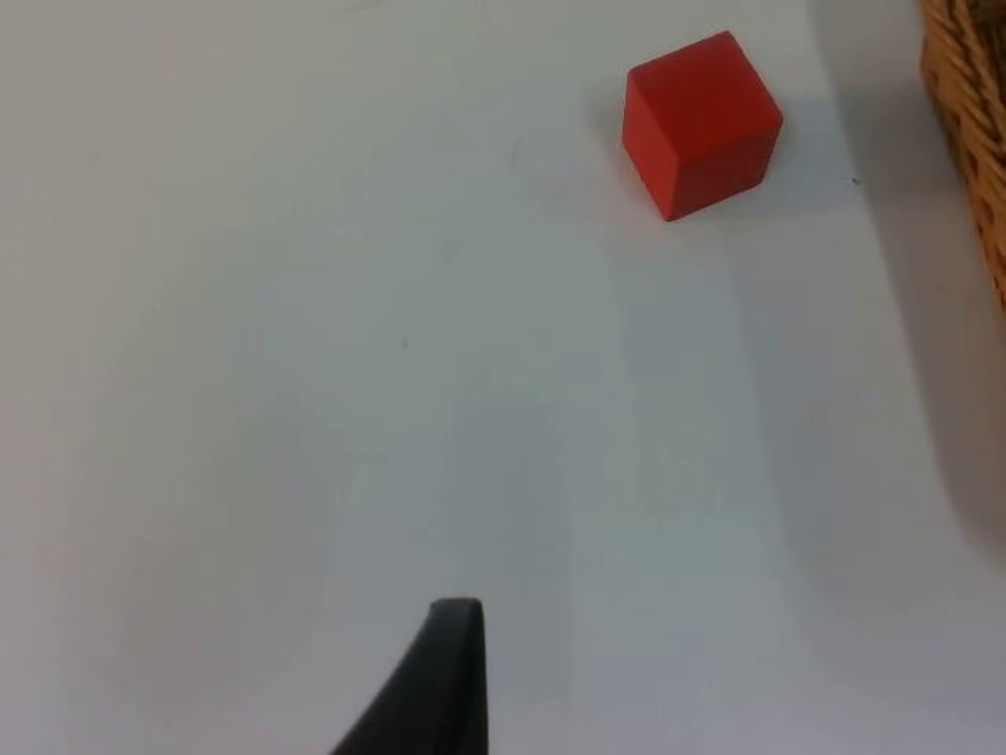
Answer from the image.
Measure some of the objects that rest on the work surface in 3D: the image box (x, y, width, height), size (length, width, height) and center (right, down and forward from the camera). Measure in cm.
1. red cube: [622, 31, 161, 189], [5.2, 5.2, 4.8], [8.3, -10.3, 41.9] cm

